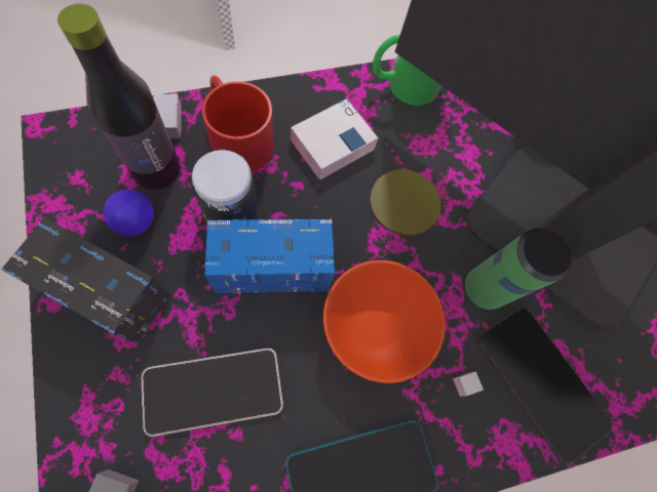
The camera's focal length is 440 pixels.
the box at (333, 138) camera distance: 56.1 cm
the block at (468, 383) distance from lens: 48.3 cm
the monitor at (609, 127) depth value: 43.2 cm
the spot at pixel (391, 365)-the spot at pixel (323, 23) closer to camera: the spot at pixel (391, 365)
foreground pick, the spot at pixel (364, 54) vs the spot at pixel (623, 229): the spot at pixel (623, 229)
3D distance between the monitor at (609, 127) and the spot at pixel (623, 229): 11.2 cm
